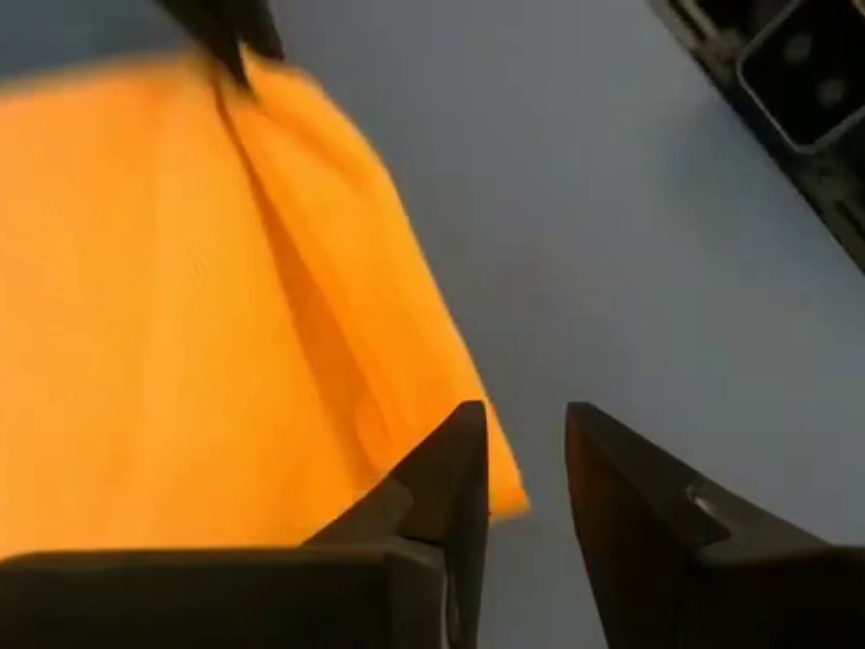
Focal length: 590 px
Sideways adjustment for the cloth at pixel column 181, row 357, in centimeters? Approximately 8.3 cm to the left.
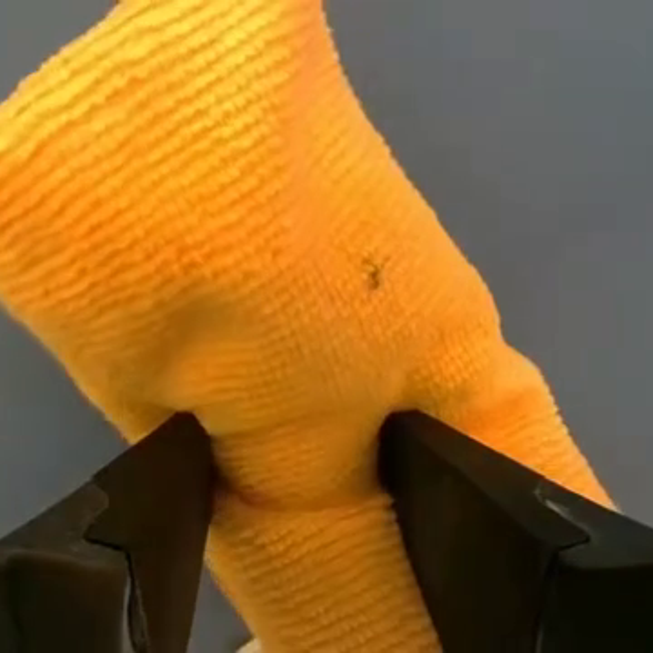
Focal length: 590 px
Sideways adjustment for the cloth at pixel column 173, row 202, in centimeters? Approximately 2.0 cm to the left.
